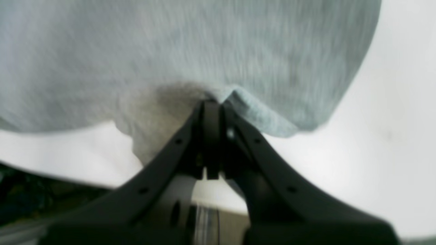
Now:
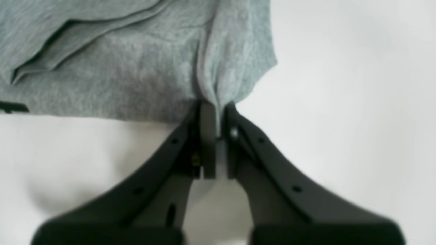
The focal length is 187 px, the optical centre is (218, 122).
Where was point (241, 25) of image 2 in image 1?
out of view
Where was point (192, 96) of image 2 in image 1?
[320, 2]
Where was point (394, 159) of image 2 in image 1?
out of view
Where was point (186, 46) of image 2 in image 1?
out of view
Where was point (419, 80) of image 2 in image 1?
out of view
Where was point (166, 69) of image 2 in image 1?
out of view
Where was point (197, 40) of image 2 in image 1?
out of view
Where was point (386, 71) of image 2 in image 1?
out of view
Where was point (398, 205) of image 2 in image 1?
out of view
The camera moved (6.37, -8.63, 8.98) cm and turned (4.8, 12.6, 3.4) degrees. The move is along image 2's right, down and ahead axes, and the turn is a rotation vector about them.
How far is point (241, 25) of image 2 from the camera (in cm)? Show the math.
In image 1: out of view, so can't triangulate
Estimated depth ≈ 10.8 cm
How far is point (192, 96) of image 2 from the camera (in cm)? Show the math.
In image 1: (320, 2)
Lens distortion: small
Corrected for the turn = (320, 2) rotated by (-4.8, -12.6, -3.4) degrees = (263, 28)
Parallax in x = 263 − 192 = 71 px
Pixels from centre = 263 − 218 = 45 px
Depth = (focal length × move right − pixels from centre × move ahead) ÷ parallax = (187 × 6.37 − 45 × 8.98) ÷ 71 = (1191.19 − 404.1) ÷ 71 = 787.09 ÷ 71 = 11.1 cm
